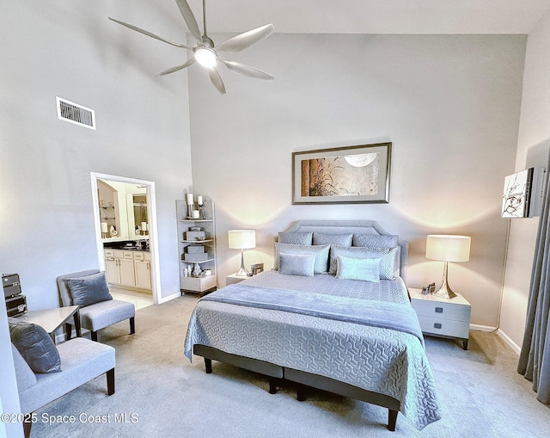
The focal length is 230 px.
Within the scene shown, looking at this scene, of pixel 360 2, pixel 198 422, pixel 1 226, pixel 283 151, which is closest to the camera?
pixel 198 422

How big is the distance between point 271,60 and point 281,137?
1.22 meters

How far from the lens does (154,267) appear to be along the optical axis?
12.9 ft

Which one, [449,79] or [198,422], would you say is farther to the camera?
[449,79]

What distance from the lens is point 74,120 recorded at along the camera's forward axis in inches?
113

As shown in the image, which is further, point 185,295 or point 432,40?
point 185,295

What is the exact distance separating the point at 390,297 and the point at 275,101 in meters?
3.31

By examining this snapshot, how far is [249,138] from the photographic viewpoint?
4.07m

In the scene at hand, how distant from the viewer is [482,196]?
291 centimetres

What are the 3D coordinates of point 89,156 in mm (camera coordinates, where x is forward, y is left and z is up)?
(3025, 2405, 815)

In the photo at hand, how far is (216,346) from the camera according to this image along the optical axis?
2.09m

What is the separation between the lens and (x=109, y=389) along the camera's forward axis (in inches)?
76.7

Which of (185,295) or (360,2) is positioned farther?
(185,295)

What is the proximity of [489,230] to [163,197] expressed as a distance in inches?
189

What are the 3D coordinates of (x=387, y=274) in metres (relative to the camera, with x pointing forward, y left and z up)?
(2.89, -1.39, -0.68)

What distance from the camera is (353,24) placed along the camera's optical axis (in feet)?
10.4

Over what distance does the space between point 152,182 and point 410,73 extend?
13.6 ft

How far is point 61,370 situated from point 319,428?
1.83 m

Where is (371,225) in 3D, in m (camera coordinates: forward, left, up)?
(3.40, -1.41, -0.09)

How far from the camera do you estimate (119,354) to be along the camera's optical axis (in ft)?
8.35

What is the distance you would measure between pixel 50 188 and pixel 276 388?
321 centimetres

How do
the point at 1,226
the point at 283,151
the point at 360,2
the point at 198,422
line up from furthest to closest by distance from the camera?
the point at 283,151, the point at 360,2, the point at 1,226, the point at 198,422

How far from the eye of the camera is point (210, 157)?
174 inches
